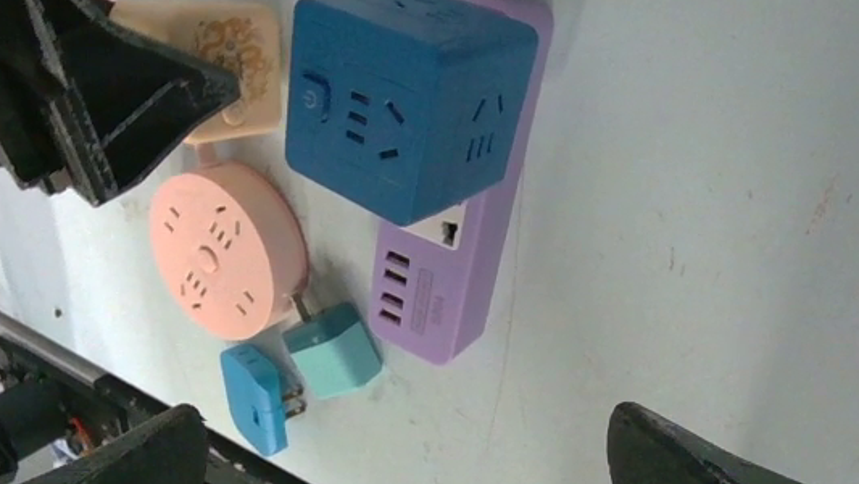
Does the extended centerline of the gripper come within 1 centimeter of the blue cube socket seen at column 413, row 63?
(A) Yes
(B) No
B
I need to line up with the blue plug seen at column 266, row 404. How far sideways?
(A) 8.5 centimeters left
(B) 8.5 centimeters right
A
Determine the axial distance between the fingertips and the blue cube socket seen at column 413, row 63.
(A) 6.3 centimeters
(B) 18.0 centimeters
(C) 30.5 centimeters
(D) 10.6 centimeters
D
